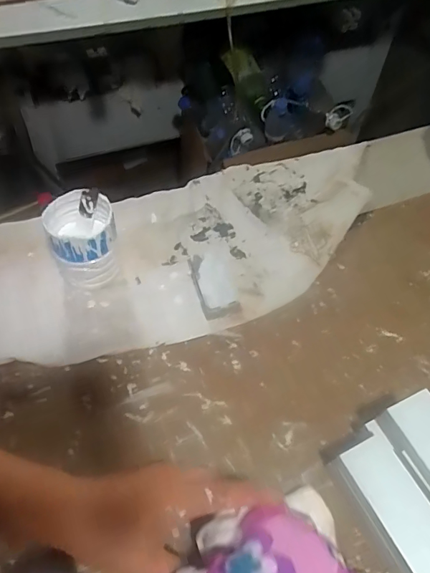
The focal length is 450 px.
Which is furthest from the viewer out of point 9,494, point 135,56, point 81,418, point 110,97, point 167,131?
point 167,131

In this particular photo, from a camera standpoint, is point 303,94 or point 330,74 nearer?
point 303,94

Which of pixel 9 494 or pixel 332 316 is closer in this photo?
pixel 9 494

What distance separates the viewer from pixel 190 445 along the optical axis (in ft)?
1.255

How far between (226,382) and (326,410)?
9.4cm

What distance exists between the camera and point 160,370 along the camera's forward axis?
0.421 metres

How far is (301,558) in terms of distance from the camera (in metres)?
0.253

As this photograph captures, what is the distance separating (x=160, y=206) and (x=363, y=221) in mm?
244

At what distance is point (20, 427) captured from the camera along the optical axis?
38.9cm

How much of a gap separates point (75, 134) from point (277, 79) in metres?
0.661

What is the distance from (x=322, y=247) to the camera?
1.637 ft

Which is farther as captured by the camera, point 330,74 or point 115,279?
point 330,74

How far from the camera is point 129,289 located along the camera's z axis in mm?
466

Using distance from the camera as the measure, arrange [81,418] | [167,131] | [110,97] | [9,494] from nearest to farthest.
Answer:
[9,494], [81,418], [110,97], [167,131]

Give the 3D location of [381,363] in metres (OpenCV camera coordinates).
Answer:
(0.163, 0.075, 0.436)

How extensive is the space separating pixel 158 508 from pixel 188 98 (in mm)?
1261

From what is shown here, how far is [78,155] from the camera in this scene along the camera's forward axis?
1.560m

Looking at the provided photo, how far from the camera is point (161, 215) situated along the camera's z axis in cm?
52.1

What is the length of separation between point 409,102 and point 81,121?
959 mm

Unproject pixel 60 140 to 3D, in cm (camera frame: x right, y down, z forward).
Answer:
(-50.0, -47.4, 144.2)

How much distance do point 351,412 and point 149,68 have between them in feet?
3.646

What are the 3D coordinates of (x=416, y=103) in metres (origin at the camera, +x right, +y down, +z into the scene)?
(0.549, -0.500, 1.216)

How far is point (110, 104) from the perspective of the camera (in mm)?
1329
